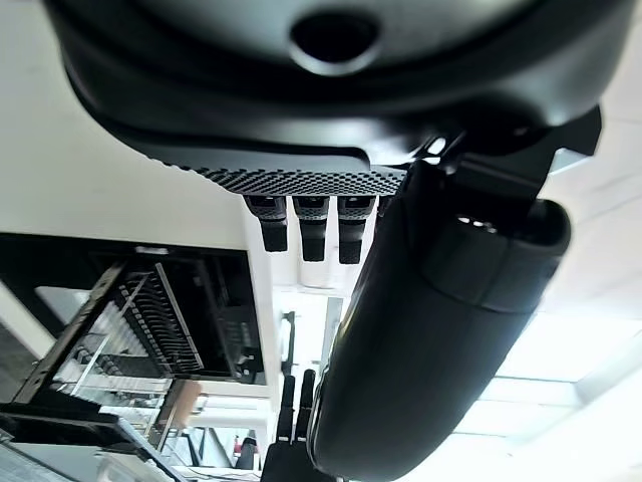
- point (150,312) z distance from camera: 84.5 cm
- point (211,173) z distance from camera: 8.2 cm
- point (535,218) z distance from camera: 6.0 cm
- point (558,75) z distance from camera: 4.8 cm
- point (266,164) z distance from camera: 7.3 cm
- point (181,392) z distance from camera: 91.3 cm
